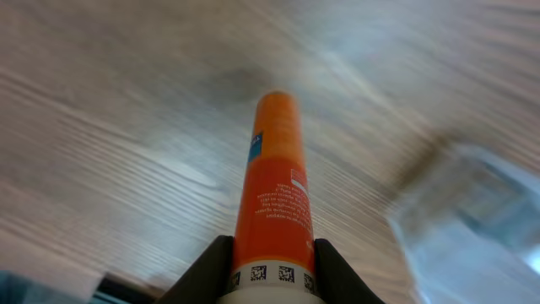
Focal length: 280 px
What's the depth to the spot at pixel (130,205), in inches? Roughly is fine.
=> About 11 in.
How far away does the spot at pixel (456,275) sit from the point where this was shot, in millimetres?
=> About 331 mm.
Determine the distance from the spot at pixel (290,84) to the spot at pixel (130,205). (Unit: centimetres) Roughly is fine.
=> About 21 cm.
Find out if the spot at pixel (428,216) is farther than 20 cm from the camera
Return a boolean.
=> True
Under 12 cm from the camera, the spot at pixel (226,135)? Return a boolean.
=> False
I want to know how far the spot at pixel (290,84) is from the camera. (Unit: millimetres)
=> About 232 mm.
